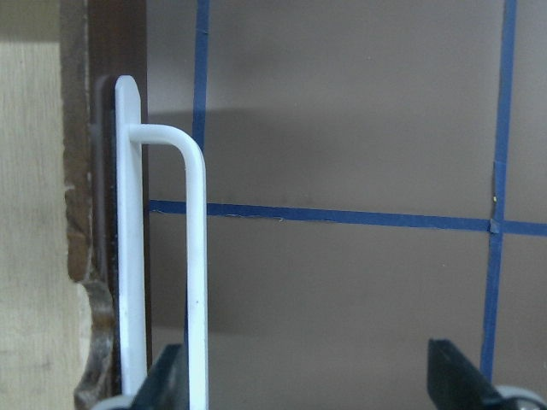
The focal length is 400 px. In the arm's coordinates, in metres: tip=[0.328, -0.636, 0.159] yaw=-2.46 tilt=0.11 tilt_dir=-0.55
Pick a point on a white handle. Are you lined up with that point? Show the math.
White handle: pixel (133, 134)
Where the gripper would land: (298, 279)
Error right in the image ≈ -0.071 m
Error up in the image ≈ 0.091 m
Image right, in the arm's axes = (cos(yaw), sin(yaw)) = (cos(-2.46), sin(-2.46)) = (-0.777, -0.630)
Image up, in the arm's axes = (-sin(yaw), cos(yaw)) = (0.630, -0.777)
Move = error right × image right + error up × image up = -0.071 × (-0.777, -0.630) + 0.091 × (0.630, -0.777) = (0.112, -0.026) m
Target = tip + move = (0.328, -0.636) + (0.112, -0.026) = (0.440, -0.662) m
Distance to move = √(0.112² + (-0.026)²) = 0.115 m
Lined up (within 0.02 m)? 0.115 ≥ 0.02, so no
